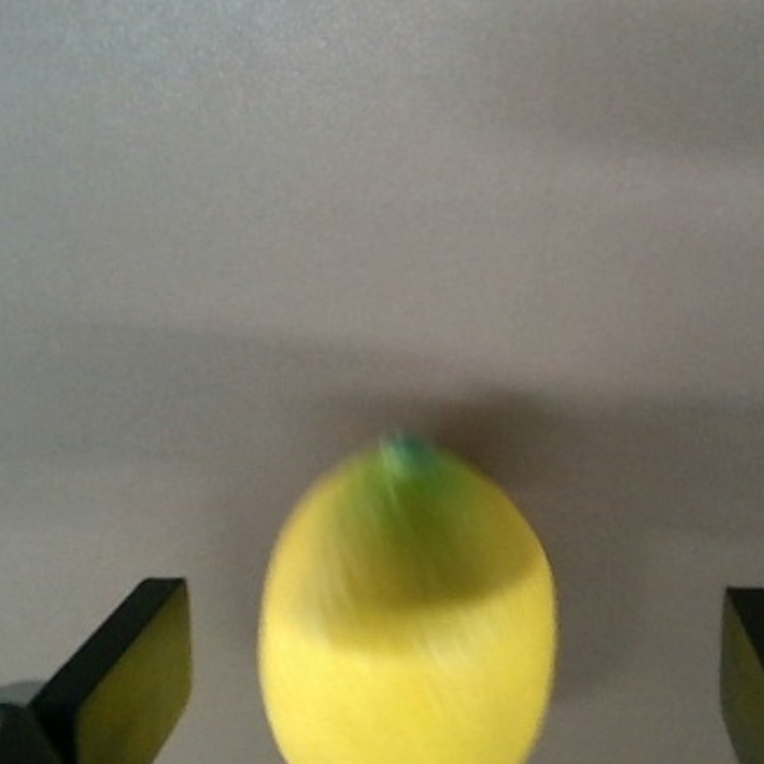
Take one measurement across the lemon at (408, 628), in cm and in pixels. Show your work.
Real size ≈ 5.7 cm
Edge pixels: (259, 628), (555, 628)
Apparent size = 555 − 259 = 296 px
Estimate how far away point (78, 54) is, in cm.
19.8
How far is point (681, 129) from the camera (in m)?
0.196
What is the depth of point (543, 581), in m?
0.175
